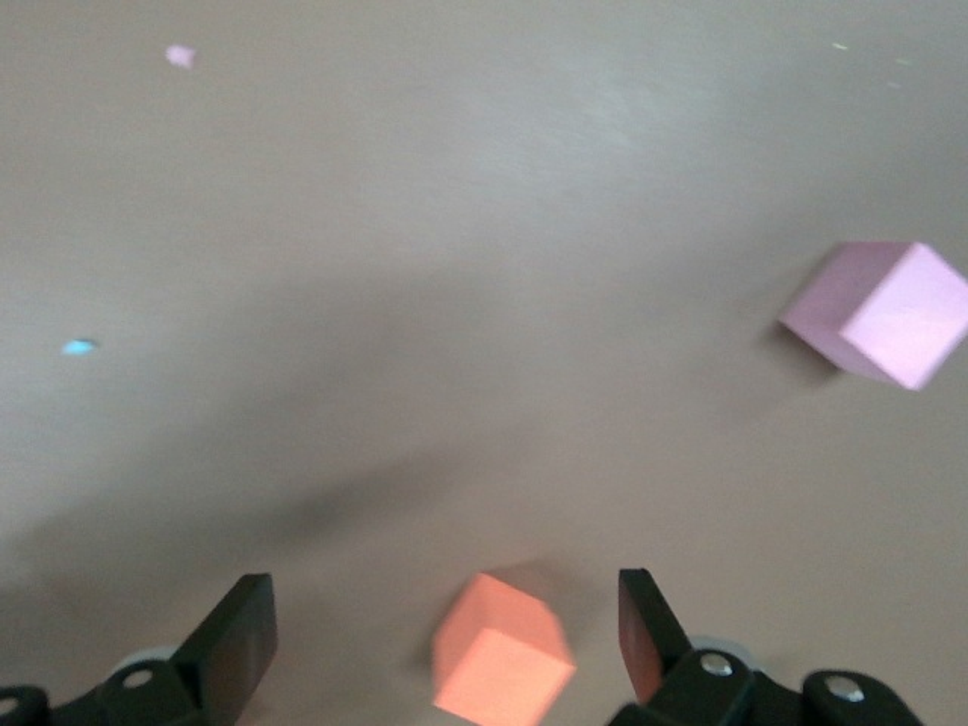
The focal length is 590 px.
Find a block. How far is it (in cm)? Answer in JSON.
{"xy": [502, 658], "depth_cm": 34.2}
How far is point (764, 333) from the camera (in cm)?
37.7
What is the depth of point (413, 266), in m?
0.35
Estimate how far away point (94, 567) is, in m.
0.36
